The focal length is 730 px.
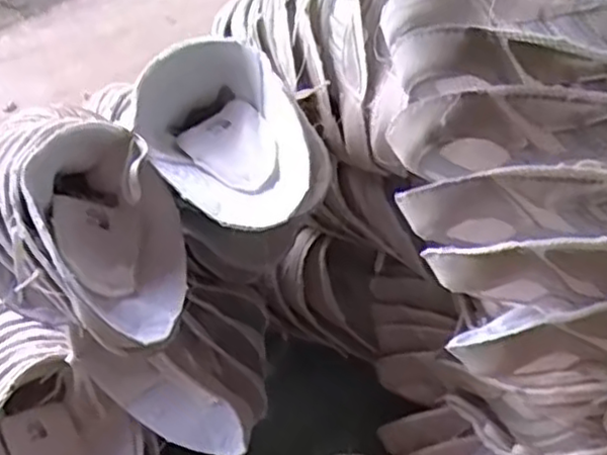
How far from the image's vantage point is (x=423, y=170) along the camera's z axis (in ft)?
1.71

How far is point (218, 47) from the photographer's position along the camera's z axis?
0.75 meters

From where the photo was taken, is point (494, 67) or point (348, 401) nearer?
point (494, 67)

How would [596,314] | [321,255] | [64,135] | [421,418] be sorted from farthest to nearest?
[321,255], [421,418], [64,135], [596,314]

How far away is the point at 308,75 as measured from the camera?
72.5cm

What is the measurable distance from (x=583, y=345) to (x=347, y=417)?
0.46 metres

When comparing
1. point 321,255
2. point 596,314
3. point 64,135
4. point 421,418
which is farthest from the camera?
point 321,255

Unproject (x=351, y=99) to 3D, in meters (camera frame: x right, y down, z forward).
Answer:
(0.045, -0.119, 0.682)

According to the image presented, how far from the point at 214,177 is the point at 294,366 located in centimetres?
35.8

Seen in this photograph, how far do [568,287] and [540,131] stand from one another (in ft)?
0.35

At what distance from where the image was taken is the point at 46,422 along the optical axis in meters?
0.81

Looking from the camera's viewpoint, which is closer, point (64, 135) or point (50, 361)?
point (64, 135)

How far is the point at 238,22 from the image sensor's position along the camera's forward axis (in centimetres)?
85.7

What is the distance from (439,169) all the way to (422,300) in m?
0.32

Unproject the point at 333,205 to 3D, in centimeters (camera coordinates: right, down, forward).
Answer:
(3.4, -2.5, 84.1)

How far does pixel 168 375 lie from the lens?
2.657 feet

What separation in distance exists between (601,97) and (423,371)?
1.249 ft

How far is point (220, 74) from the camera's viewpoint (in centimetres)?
76.2

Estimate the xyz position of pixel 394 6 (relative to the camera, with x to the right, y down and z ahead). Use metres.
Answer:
(0.071, -0.175, 0.580)

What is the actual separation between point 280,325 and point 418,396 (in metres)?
0.22

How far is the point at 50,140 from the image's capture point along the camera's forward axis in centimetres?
62.6

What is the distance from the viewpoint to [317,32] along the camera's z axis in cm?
72.8

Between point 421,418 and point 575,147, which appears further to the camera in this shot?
point 421,418
